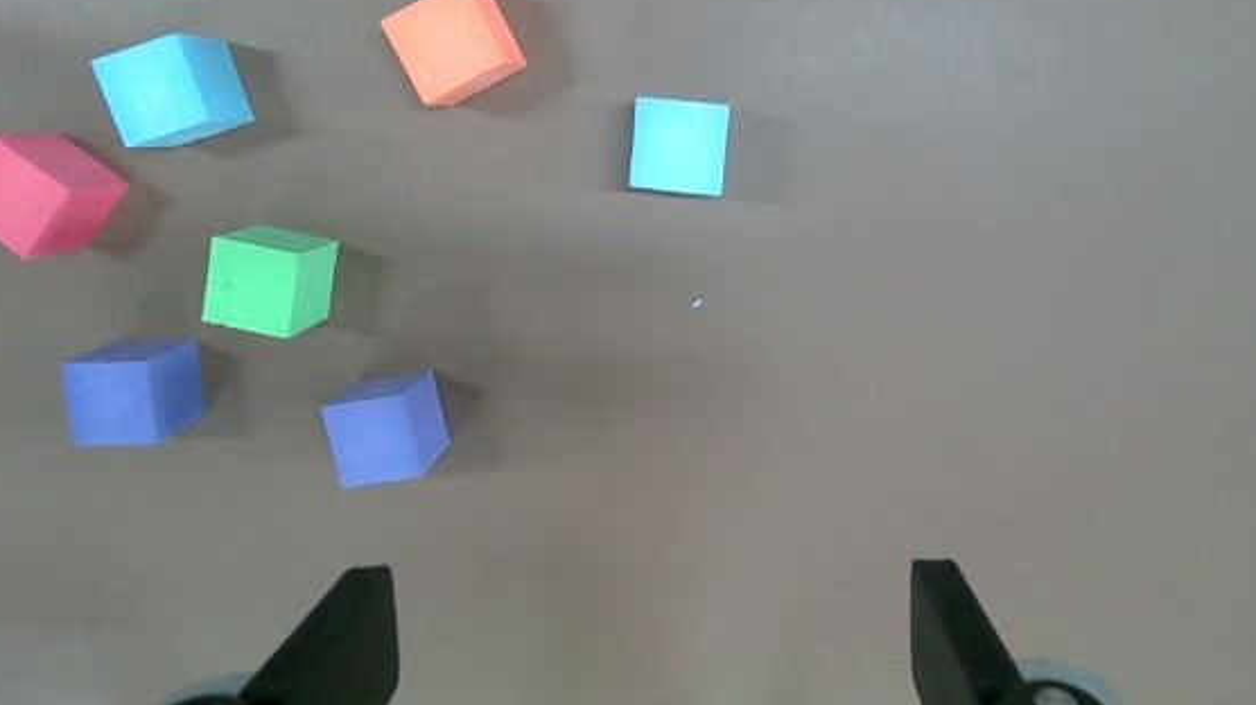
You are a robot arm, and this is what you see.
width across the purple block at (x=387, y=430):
8 centimetres.
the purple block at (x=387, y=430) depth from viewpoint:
59 centimetres.
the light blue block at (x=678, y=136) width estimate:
6 centimetres.
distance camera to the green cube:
58 centimetres.
